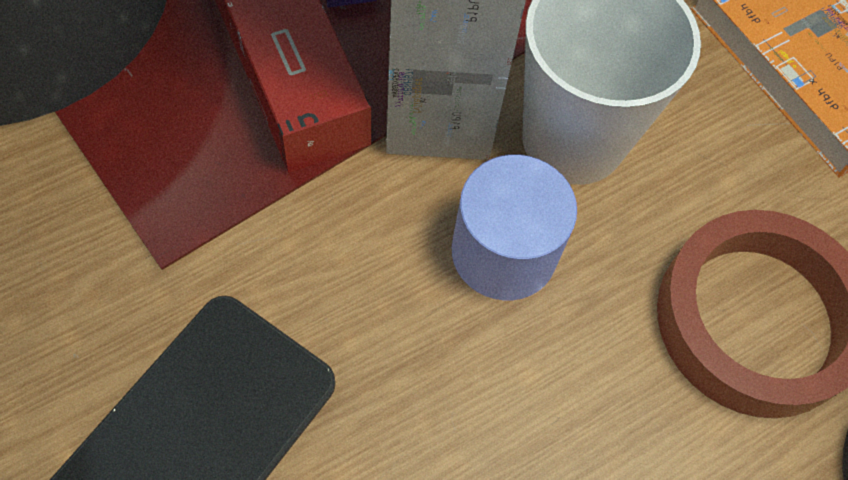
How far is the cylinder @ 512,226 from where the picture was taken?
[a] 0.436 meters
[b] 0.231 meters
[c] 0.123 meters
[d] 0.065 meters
a
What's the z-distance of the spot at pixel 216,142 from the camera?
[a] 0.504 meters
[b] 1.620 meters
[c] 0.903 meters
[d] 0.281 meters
a
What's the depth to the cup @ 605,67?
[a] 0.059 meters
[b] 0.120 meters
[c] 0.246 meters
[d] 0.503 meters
d
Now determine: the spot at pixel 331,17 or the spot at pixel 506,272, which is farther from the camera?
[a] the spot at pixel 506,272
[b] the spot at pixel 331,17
b
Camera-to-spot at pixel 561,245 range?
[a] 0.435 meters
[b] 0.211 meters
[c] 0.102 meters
a
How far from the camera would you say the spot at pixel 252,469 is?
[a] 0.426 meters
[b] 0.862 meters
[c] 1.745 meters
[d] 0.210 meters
a
